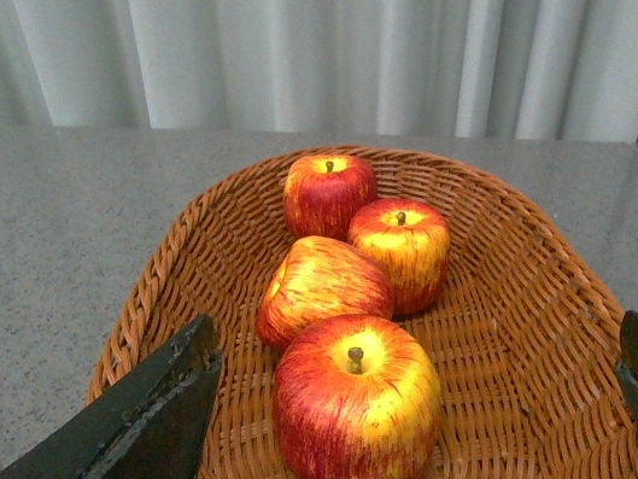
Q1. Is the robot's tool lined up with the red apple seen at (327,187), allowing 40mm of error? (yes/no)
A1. no

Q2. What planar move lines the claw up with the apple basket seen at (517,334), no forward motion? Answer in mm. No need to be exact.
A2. 81mm to the right, 132mm down

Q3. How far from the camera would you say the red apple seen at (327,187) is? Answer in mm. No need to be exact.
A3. 326mm

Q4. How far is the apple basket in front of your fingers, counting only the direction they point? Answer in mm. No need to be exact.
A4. 134mm

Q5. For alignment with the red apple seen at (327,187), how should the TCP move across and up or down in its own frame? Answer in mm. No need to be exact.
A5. 35mm to the left, 76mm down

